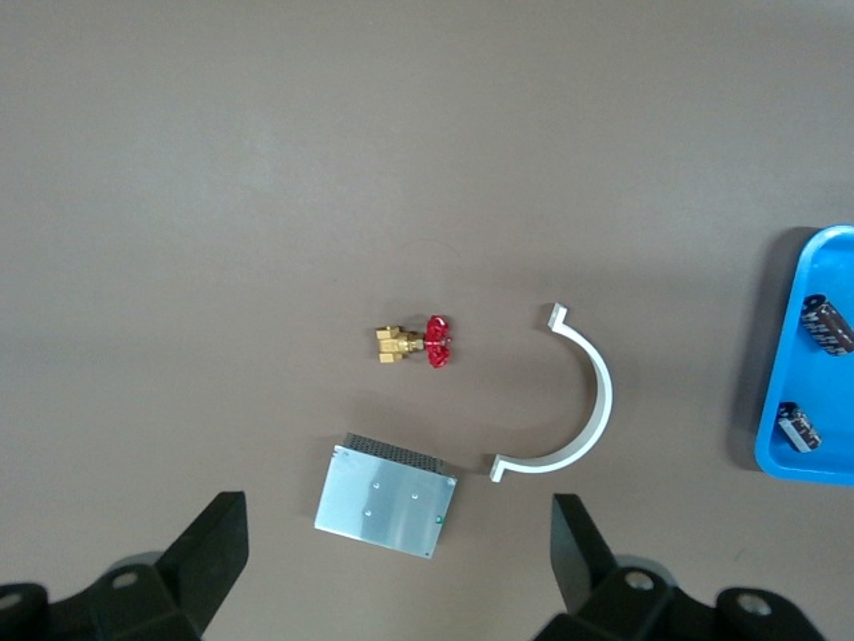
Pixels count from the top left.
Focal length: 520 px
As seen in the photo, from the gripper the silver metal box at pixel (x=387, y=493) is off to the left.
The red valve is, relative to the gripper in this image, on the right.
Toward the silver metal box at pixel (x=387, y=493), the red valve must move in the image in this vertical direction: down.
